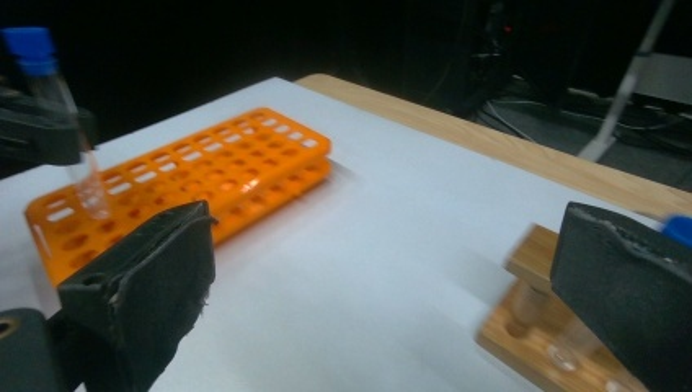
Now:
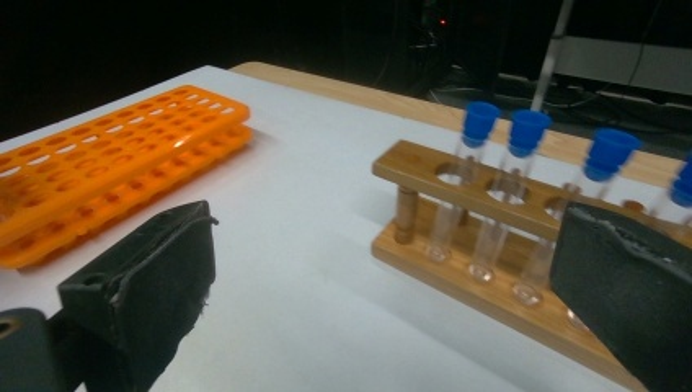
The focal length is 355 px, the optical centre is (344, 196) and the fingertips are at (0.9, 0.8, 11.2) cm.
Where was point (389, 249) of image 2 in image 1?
[500, 342]
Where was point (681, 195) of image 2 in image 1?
out of view
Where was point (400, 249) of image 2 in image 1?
[514, 344]
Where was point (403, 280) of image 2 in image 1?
[516, 381]
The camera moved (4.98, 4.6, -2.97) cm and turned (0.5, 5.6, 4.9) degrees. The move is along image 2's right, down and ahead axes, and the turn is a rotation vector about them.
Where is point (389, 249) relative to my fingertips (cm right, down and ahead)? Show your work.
Match in image 1: (500, 342)
Lens distortion: small
Without the rotation = (500, 342) rotated by (-0.5, -5.6, -4.9) degrees = (472, 328)
Shift in x = 472 − 389 = 83 px
Pixels from centre = 472 − 344 = 128 px
Depth = (focal length × move right − pixels from centre × move ahead) ÷ shift = (355 × 4.98 − 128 × (-2.97)) ÷ 83 = (1767.9 − (-380.16)) ÷ 83 = 2148.06 ÷ 83 = 25.9 cm
Right of the camera = (x − centre x) × depth ÷ focal length = (389 − 344) × 25.9 ÷ 355 = 3.3 cm
Down from the camera = (y − centre y) × depth ÷ focal length = (249 − 196) × 25.9 ÷ 355 = 3.9 cm
Offset = (right, down, depth) − fingertips = (3.3, 3.9, 25.9) − (0.9, 0.8, 11.2) = (2.4, 3.1, 14.7) cm
Between the fingers? no
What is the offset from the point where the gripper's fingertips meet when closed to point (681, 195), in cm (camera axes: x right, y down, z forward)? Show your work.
Match in image 1: out of view, so can't triangulate
Depth ≈ 14.1 cm
Right of the camera = (x − centre x) × depth ÷ focal length = (681 − 344) × 14.1 ÷ 355 = 13.4 cm
Down from the camera = (y − centre y) × depth ÷ focal length = (195 − 196) × 14.1 ÷ 355 = 0.0 cm
Offset = (right, down, depth) − fingertips = (13.4, 0.0, 14.1) − (0.9, 0.8, 11.2) = (12.5, -0.8, 2.9) cm
Between the fingers? no
